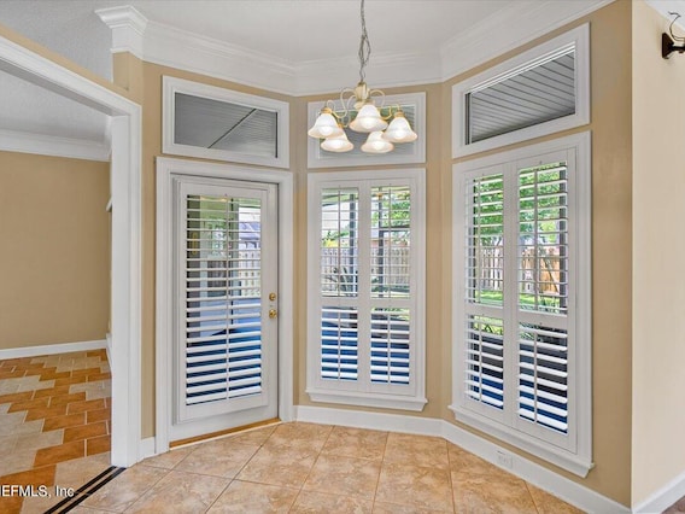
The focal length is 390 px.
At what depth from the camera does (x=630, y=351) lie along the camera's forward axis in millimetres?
2065

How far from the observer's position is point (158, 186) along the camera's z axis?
2.71 m

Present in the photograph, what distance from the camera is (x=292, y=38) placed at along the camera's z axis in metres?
2.82

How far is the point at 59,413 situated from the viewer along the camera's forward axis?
3376 mm

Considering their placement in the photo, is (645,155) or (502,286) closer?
(645,155)

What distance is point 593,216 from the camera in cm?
219

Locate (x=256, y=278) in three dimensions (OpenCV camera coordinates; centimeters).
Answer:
(-70, 17, 315)

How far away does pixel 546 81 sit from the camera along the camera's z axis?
2450mm

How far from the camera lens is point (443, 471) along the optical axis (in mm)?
2595

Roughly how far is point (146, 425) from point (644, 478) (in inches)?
119

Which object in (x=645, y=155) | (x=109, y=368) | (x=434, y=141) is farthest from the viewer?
(x=109, y=368)

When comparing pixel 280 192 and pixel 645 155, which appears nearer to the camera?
pixel 645 155

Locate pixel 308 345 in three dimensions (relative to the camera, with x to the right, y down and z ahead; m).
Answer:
(-0.29, 0.75, 3.28)

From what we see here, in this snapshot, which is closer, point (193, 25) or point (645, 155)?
point (645, 155)

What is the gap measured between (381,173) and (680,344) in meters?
2.16

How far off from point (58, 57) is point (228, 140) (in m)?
1.17

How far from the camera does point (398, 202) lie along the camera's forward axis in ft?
10.2

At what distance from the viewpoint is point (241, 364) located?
3.07 m

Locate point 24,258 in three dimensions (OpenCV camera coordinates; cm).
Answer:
(-421, 2, 503)

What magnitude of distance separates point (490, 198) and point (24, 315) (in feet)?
19.1

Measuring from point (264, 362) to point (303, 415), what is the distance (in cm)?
57

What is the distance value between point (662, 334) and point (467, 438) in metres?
1.41

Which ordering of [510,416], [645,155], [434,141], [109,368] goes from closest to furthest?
[645,155]
[510,416]
[434,141]
[109,368]
